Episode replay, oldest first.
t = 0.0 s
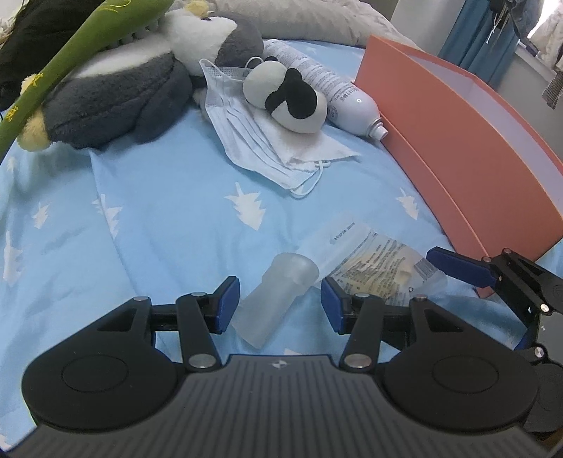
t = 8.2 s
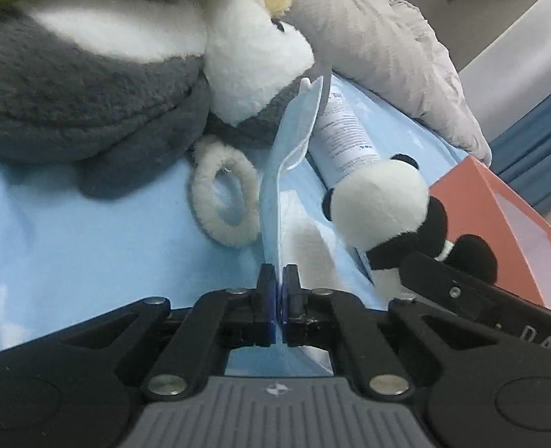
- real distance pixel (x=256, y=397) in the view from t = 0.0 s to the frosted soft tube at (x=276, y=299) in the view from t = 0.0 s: 103 mm
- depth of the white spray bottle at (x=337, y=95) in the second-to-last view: 290 mm
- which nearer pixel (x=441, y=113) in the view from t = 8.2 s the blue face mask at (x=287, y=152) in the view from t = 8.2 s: The blue face mask at (x=287, y=152) in the view from t = 8.2 s
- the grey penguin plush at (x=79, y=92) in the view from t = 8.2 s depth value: 144 mm
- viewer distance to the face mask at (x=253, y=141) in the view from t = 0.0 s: 265 mm
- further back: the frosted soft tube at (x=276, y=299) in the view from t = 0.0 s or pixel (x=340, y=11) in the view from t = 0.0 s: Pixel (x=340, y=11) in the view from t = 0.0 s
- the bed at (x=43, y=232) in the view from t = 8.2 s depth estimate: 165 mm
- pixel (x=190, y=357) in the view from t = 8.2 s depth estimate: 71 mm
